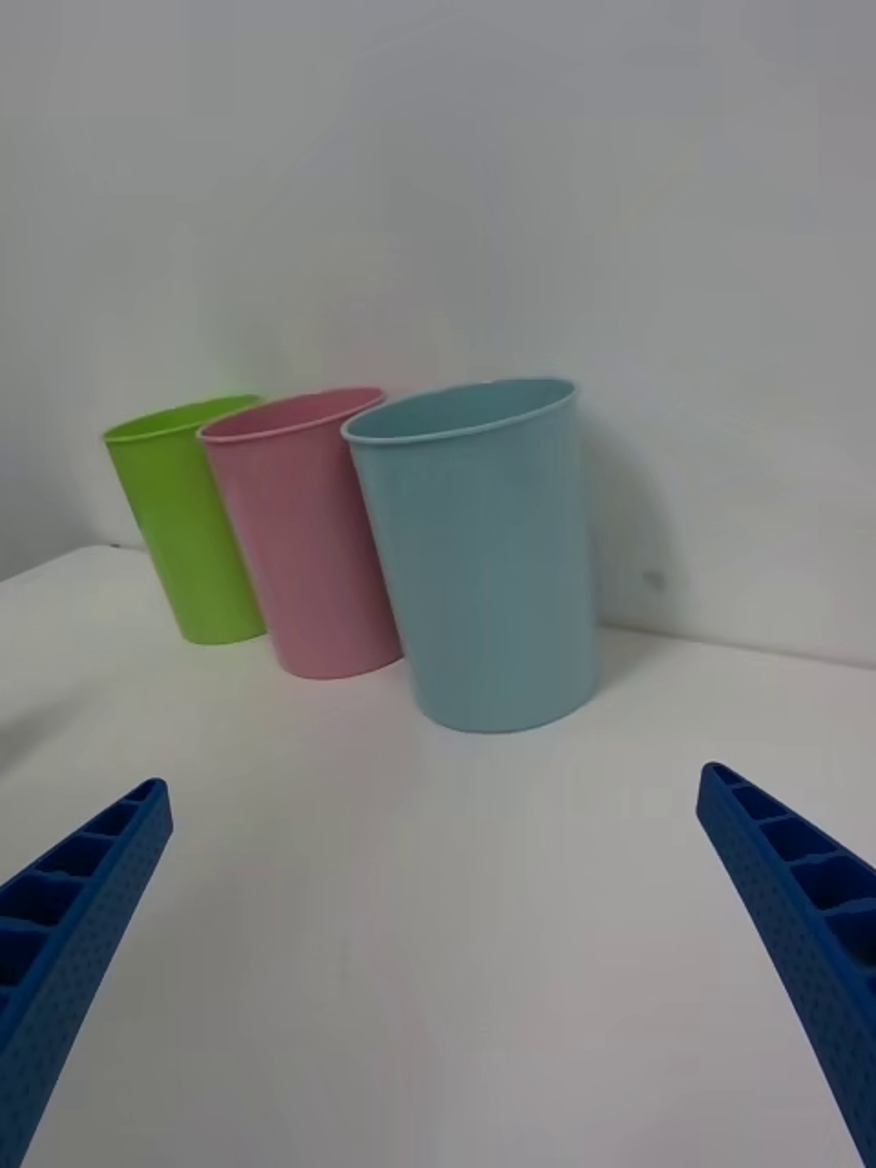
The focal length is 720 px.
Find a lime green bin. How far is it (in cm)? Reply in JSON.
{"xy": [185, 513], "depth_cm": 68.4}
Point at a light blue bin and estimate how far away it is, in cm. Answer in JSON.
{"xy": [477, 548], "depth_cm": 45.4}
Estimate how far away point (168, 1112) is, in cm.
31.9
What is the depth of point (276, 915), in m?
0.408
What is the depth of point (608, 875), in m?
0.386
